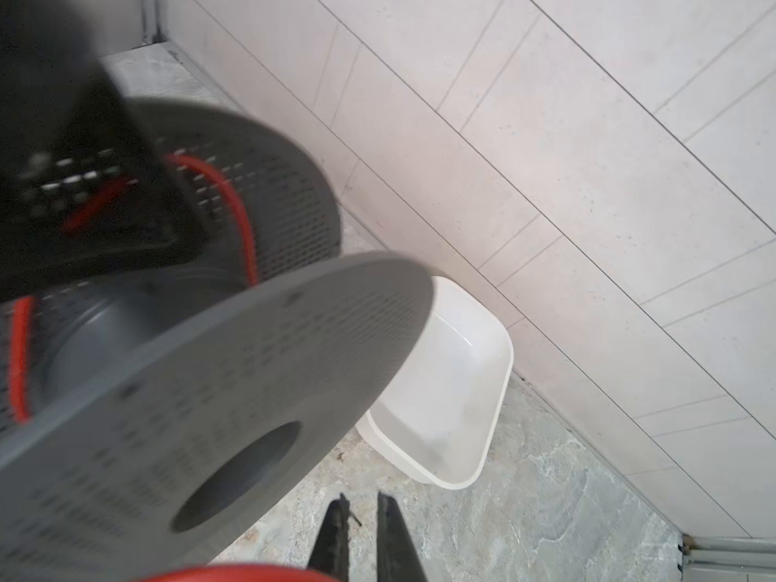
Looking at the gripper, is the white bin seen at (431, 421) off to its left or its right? right
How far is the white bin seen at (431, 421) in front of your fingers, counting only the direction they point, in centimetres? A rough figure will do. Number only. 31
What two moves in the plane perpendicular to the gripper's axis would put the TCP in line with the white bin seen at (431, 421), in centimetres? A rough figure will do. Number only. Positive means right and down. 9, 25
